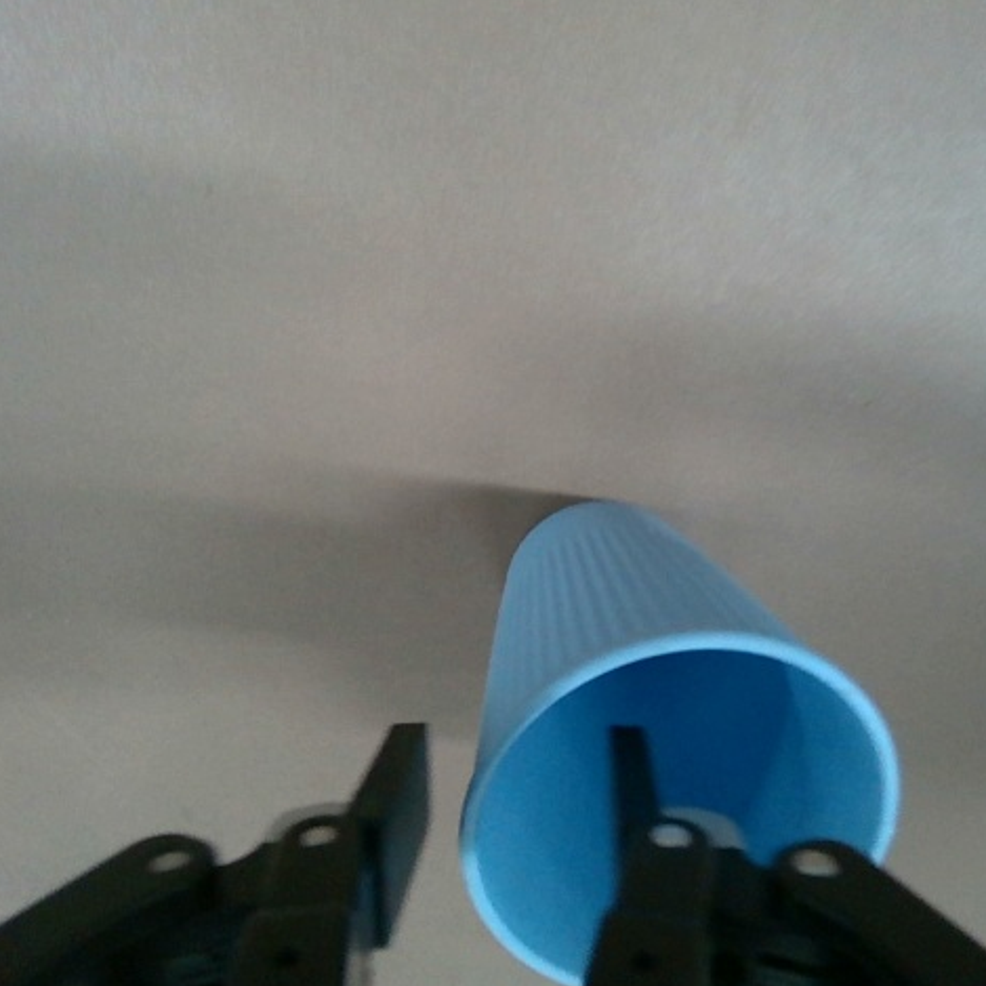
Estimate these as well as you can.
Point to the cup. -> (621, 638)
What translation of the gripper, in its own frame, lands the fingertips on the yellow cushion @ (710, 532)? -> No yellow cushion in view, so I can't say.
